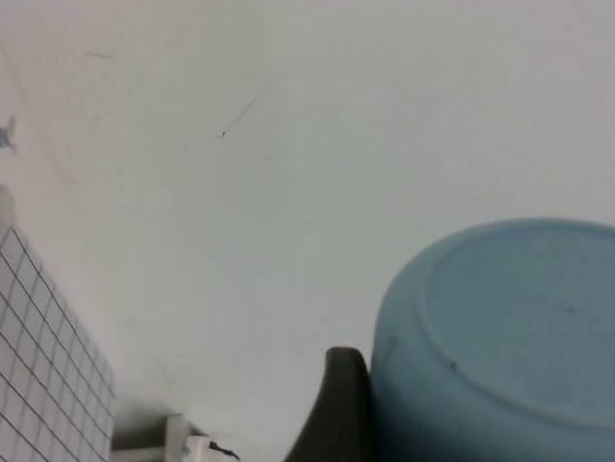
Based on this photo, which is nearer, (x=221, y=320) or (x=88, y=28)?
(x=88, y=28)

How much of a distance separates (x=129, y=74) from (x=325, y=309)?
1.089ft

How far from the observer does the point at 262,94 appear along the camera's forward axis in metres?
0.560

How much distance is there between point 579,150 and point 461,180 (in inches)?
4.24

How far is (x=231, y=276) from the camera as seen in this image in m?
0.691

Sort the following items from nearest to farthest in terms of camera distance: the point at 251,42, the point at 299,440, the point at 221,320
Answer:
the point at 299,440 < the point at 251,42 < the point at 221,320

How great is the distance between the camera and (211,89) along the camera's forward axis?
566 mm

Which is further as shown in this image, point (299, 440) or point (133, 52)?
point (133, 52)

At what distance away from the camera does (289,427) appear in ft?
2.768

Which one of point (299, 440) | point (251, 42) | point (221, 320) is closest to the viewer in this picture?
point (299, 440)

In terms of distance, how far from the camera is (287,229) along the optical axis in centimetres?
64.8

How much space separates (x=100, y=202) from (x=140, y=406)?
328 mm

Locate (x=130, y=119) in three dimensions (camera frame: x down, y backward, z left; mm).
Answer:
(-107, -594, 169)

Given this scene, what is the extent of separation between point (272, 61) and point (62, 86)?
0.662 ft

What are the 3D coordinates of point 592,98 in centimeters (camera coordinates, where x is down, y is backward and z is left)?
(-11.6, -54.7, -24.9)

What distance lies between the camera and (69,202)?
652 millimetres

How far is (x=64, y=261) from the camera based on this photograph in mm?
697

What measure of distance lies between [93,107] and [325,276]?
0.965ft

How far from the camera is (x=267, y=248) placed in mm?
665

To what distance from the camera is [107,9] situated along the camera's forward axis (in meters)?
0.537

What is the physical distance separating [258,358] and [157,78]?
368 mm

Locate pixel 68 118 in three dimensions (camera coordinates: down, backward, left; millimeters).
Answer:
(-109, -598, 230)
